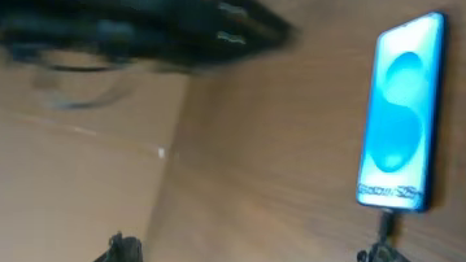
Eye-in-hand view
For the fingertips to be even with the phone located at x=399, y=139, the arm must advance 0.223 metres.
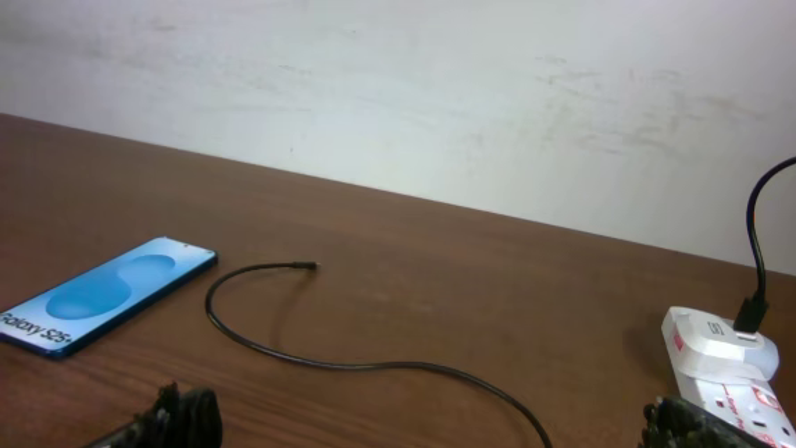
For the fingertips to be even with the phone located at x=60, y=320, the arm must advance 0.207 metres.
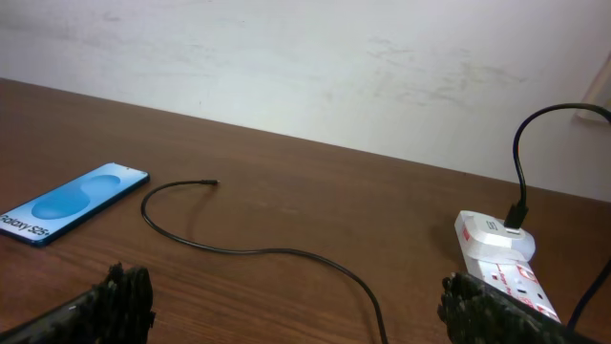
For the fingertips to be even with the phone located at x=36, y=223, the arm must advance 0.202 metres.
